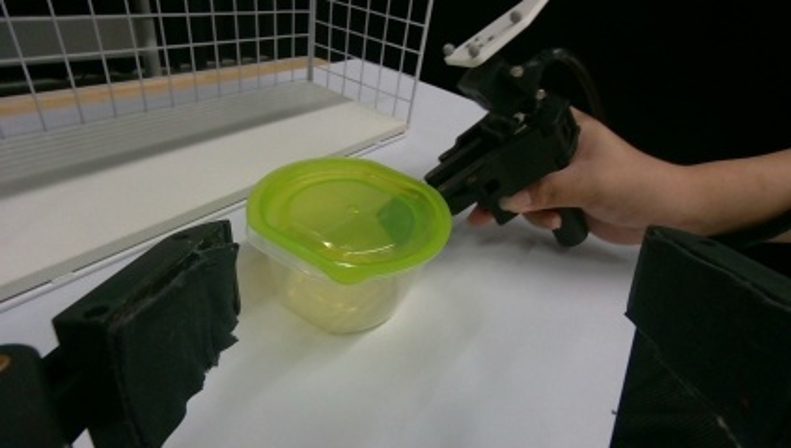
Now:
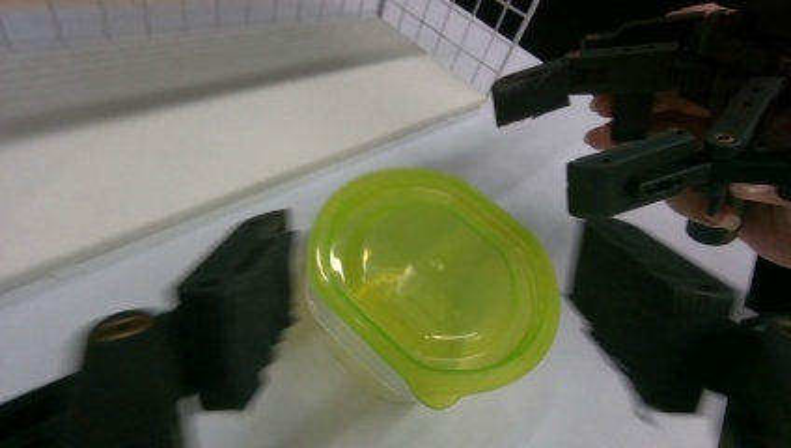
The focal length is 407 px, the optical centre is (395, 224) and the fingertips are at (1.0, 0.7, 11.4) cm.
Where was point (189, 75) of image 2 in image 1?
[150, 139]
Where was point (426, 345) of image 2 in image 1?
[348, 257]
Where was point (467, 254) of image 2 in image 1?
[375, 202]
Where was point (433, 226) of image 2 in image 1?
[350, 191]
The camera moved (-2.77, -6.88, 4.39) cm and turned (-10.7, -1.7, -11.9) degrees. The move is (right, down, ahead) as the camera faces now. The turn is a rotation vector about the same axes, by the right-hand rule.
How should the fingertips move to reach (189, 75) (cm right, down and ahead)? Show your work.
Same point in image 1: (150, 139)
Lens distortion: small
Without the rotation = (150, 139) rotated by (10.7, 1.7, 11.9) degrees = (181, 7)
Shift in y = 7 - 75 = -68 px
Pixels from centre = 7 - 224 = -217 px
Depth = (focal length * move down - pixels from centre * move ahead) / shift = (407 * (-6.88) - (-217) * 4.39) / (-68) = (-2800.16 - (-952.63)) / (-68) = -1847.53 / (-68) = 27.2 cm
Right of the camera ≈ -13.9 cm
Down from the camera ≈ -10.1 cm
Offset = (right, down, depth) - fingertips = (-13.9, -10.1, 27.2) - (1.0, 0.7, 11.4) = (-14.9, -10.8, 15.8) cm
Would closing now pinch that exact spot? no
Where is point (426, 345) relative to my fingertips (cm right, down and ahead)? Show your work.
Same point in image 1: (348, 257)
Lens distortion: small
Without the rotation = (348, 257) rotated by (10.7, 1.7, 11.9) degrees = (362, 172)
Shift in y = 172 - 345 = -173 px
Pixels from centre = 172 - 224 = -52 px
Depth = (focal length * move down - pixels from centre * move ahead) / shift = (407 * (-6.88) - (-52) * 4.39) / (-173) = (-2800.16 - (-228.28)) / (-173) = -2571.88 / (-173) = 14.9 cm
Right of the camera = (x - centre x) * depth / focal length = (426 - 395) * 14.9 / 407 = 1.1 cm
Down from the camera = (y - centre y) * depth / focal length = (345 - 224) * 14.9 / 407 = 4.4 cm
Offset = (right, down, depth) - fingertips = (1.1, 4.4, 14.9) - (1.0, 0.7, 11.4) = (0.1, 3.7, 3.5) cm
Would closing now pinch that exact spot? no
